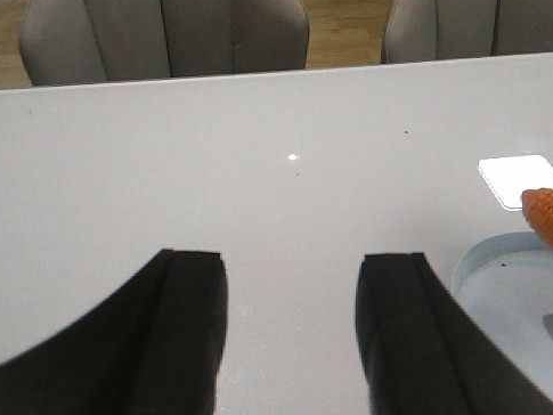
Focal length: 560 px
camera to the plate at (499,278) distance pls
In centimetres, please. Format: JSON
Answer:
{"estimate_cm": 52.3}
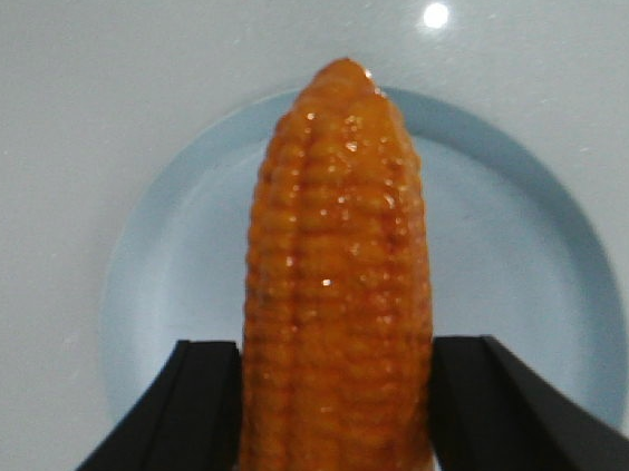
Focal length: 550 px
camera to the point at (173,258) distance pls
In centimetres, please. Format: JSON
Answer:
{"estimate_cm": 21.9}
